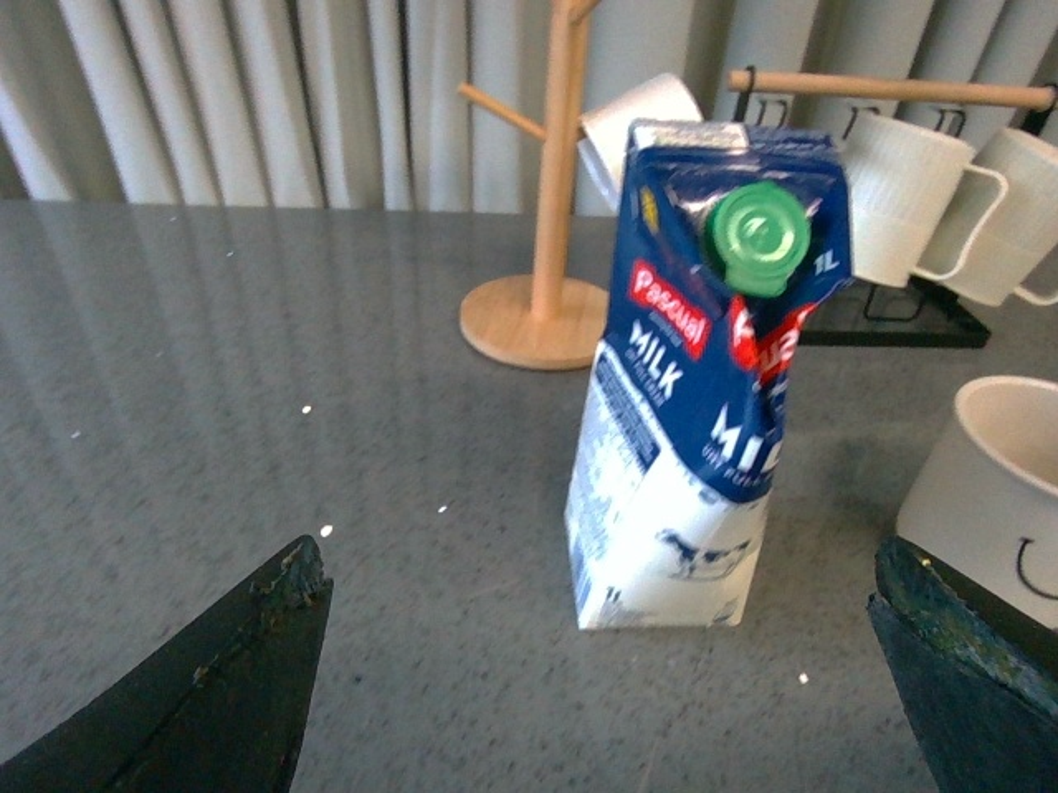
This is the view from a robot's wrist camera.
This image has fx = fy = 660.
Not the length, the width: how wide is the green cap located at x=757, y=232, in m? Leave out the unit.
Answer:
0.030
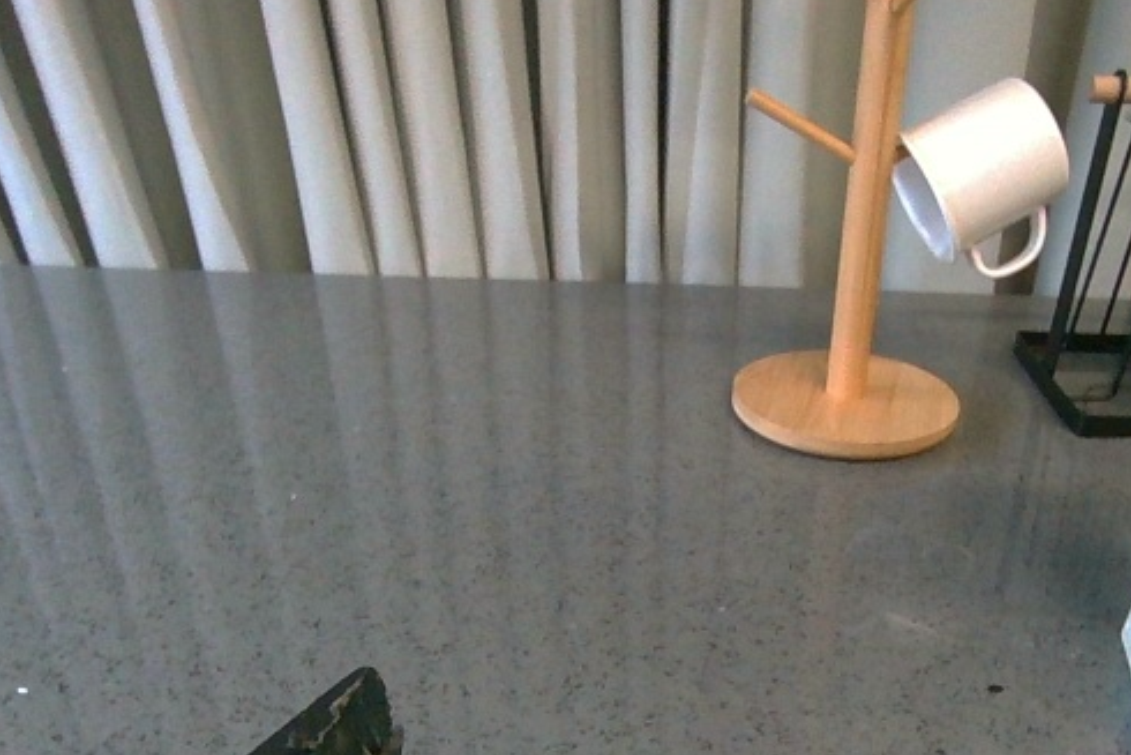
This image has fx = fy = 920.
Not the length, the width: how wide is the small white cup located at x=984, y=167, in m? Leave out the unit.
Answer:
0.084
